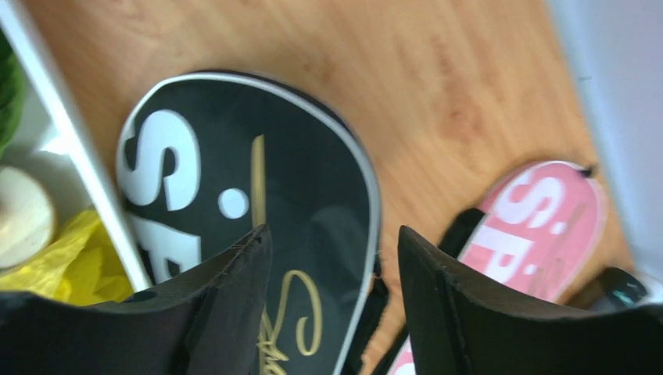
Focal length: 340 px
the bag at [217, 120] left or right of hand = left
the bag at [217, 120] ahead of fingertips along the tool axis = 9.8 centimeters
